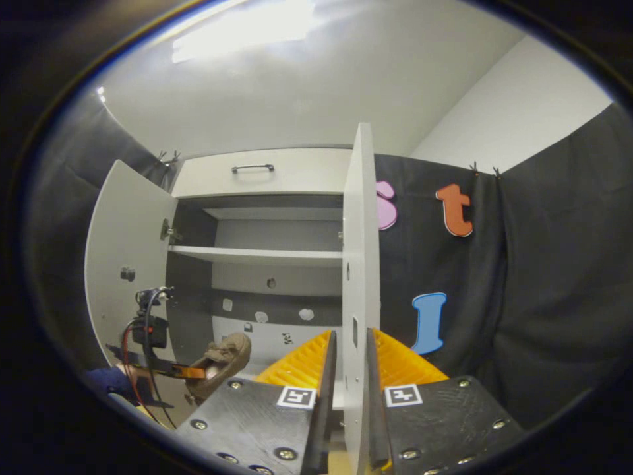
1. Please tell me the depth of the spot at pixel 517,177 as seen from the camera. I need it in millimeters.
~584 millimeters
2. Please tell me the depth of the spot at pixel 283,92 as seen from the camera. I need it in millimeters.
~1360 millimeters
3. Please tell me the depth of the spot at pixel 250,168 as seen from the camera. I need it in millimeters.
~496 millimeters
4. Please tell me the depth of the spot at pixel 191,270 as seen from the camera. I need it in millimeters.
~579 millimeters
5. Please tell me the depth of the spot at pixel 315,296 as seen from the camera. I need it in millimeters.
~677 millimeters
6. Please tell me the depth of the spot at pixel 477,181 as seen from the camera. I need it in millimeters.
~756 millimeters
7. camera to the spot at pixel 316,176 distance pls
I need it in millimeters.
~480 millimeters
